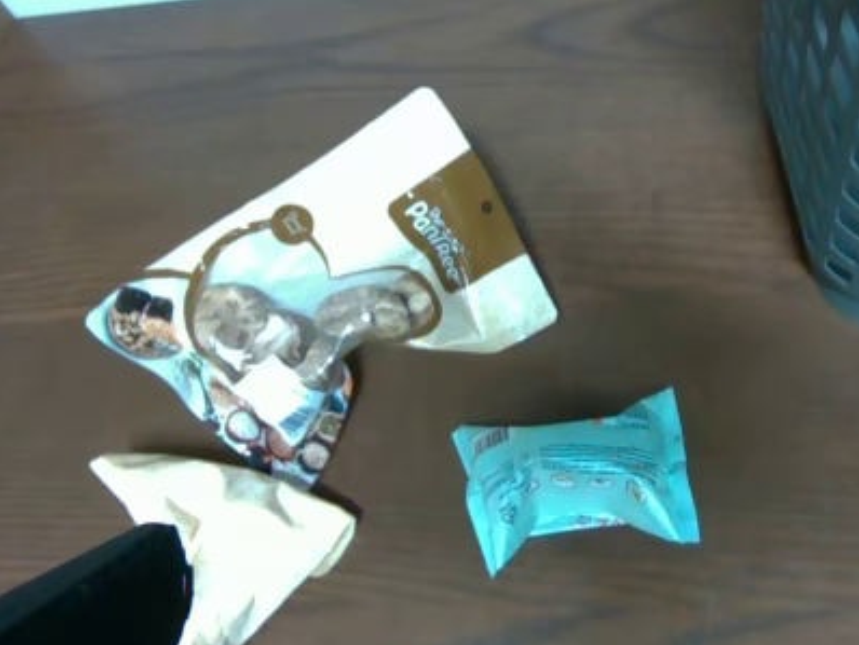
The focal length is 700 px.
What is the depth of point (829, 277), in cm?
38.9
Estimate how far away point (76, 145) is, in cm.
58.6
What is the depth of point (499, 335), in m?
0.42
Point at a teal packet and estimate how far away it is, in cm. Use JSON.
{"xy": [583, 475], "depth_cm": 34.4}
